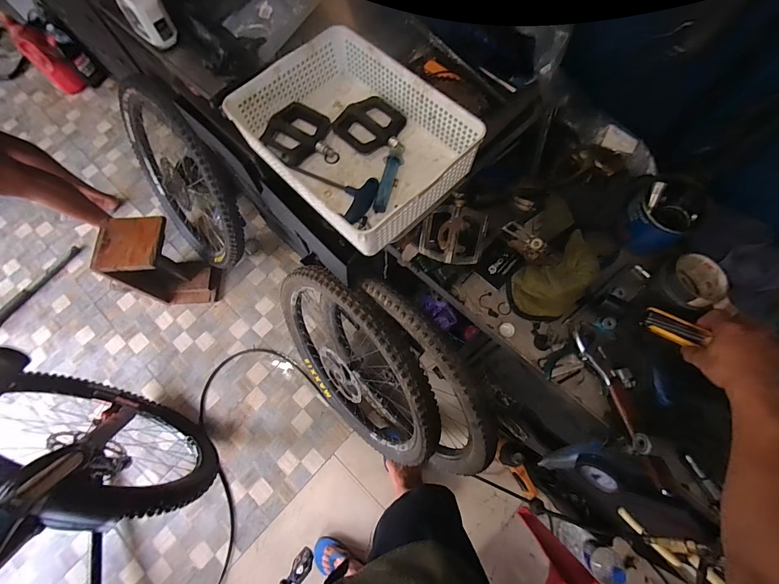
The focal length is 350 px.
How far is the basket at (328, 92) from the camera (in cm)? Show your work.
Endpoints: (278, 59), (433, 207)
Real span ≈ 33.7 cm
Span in pixels = √((433 - 278)² + (207 - 59)²) = 214 px
Distance from the camera = focal length · real span / span in pixels = 350 · 33.7 / 214 = 55.1 cm
